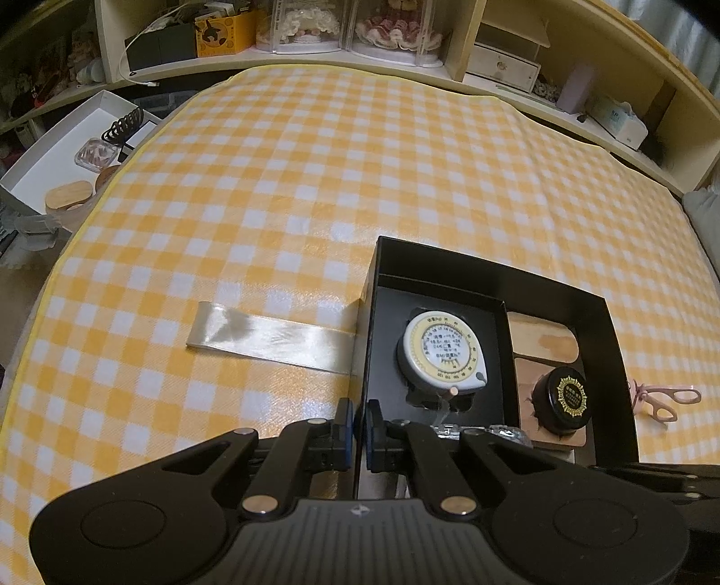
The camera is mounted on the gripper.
depth check: the surface at x=146, y=302 vs the surface at x=450, y=176, which is farther
Answer:
surface at x=450, y=176
For the log: distance between the surface at x=146, y=302 and the surface at x=387, y=349? In inches, please. Just the number.
Answer:
7.3
What distance separates the surface at x=141, y=123 from the camera? In inches, please. Just the number.
Answer:
18.6
closer one? the surface at x=376, y=184 / the surface at x=533, y=362
Answer:
surface at x=533, y=362
Where along the depth axis is the surface at x=551, y=361, counting from the camera? In inches, please. Just the number.
Answer:
9.5
Now find how far the surface at x=533, y=362 is from the surface at x=376, y=184. In inches, please. Just the number.
Answer:
8.9
